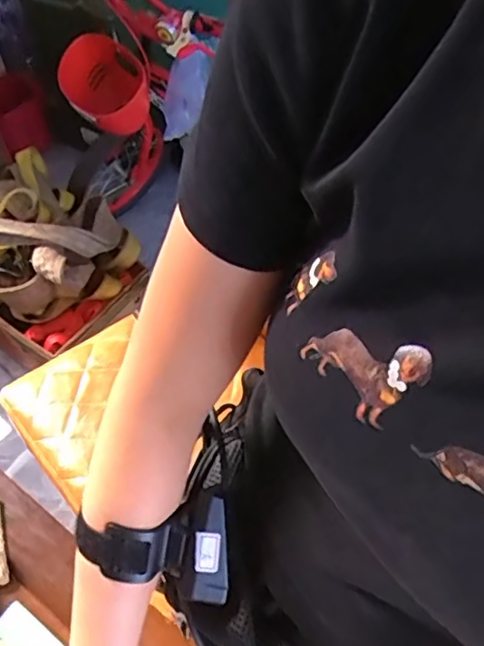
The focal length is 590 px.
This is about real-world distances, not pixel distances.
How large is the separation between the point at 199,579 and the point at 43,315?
3.617 ft

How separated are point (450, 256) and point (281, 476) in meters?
0.23

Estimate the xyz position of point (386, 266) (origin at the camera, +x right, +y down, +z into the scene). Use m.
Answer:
(0.048, -0.019, 0.207)

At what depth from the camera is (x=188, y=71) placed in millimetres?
1223

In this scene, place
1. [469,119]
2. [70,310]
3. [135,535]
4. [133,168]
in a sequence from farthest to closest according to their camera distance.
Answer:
[133,168] → [70,310] → [135,535] → [469,119]

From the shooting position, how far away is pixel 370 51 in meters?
0.20

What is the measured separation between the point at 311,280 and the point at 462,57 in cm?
9.5

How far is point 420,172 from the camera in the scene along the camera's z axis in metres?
0.19

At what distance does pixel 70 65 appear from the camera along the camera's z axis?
128.1cm

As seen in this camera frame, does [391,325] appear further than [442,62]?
Yes

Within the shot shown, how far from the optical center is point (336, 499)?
0.883ft

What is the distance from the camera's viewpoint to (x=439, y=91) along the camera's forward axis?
0.18 meters

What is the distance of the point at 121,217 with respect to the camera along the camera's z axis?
1.80 metres

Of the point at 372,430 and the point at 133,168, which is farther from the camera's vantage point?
the point at 133,168

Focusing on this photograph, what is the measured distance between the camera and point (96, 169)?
5.142 ft

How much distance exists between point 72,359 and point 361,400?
0.86m

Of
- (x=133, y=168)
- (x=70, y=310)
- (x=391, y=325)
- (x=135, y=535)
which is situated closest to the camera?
(x=391, y=325)

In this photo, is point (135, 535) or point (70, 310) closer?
point (135, 535)

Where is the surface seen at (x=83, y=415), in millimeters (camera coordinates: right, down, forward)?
(-264, 155, 954)

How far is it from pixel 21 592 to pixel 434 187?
55.6 centimetres

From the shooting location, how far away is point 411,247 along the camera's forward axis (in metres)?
0.20

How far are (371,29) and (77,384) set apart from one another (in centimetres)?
87.5

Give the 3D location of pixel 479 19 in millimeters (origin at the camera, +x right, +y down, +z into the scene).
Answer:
(66, -85, 176)
